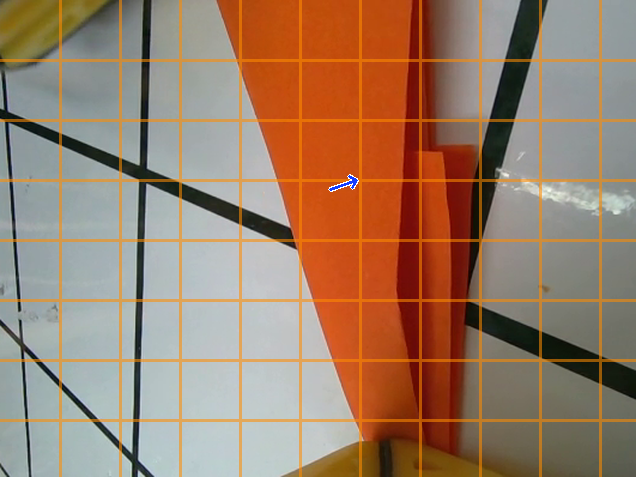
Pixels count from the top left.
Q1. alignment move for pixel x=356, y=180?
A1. Left 0.006 m and up 0.053 m

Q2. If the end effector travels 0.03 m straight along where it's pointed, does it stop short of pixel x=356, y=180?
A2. No

